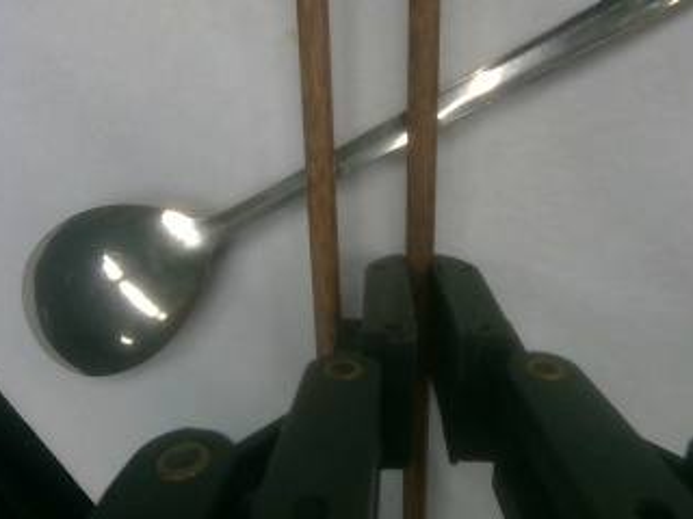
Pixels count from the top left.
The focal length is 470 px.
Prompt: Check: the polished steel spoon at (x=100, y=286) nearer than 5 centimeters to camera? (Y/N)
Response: N.

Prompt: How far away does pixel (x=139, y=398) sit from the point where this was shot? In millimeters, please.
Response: That's 119 millimeters.

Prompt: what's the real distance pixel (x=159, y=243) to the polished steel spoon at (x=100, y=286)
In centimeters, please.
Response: Estimated: 1.8 centimeters.

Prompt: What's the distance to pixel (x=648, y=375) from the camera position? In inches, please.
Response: Around 4.2 inches.

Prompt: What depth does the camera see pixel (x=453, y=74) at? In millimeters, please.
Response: Close to 105 millimeters.

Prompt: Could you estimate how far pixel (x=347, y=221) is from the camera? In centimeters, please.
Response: Somewhere near 11.0 centimeters.

